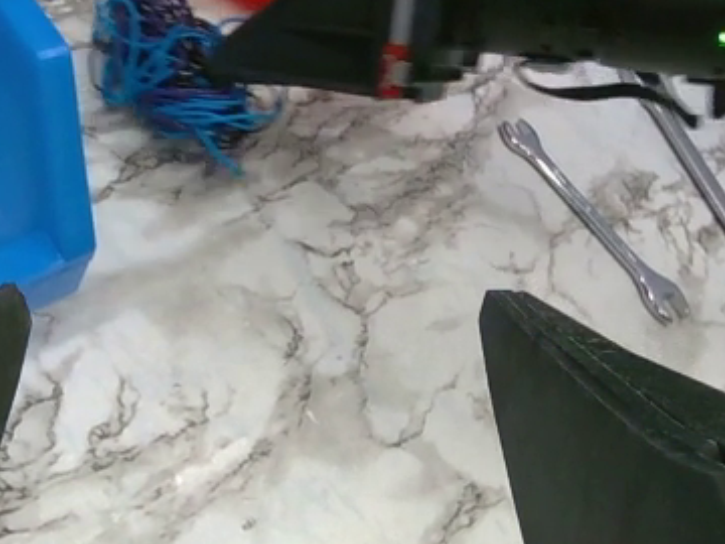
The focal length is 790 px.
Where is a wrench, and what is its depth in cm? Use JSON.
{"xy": [659, 293], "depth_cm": 44.7}
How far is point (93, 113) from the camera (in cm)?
35.5
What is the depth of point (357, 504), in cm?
30.5
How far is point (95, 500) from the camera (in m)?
0.266
